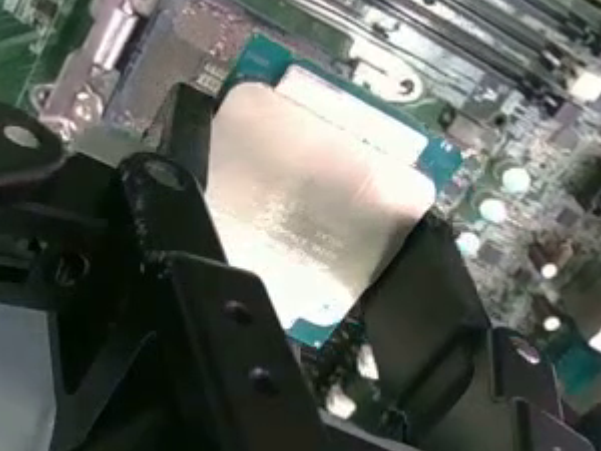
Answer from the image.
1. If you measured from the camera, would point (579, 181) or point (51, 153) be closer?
Closer: point (51, 153)
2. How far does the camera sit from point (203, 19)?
0.23m.
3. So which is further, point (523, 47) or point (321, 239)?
Point (523, 47) is farther.
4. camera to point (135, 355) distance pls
It's about 0.09m away.
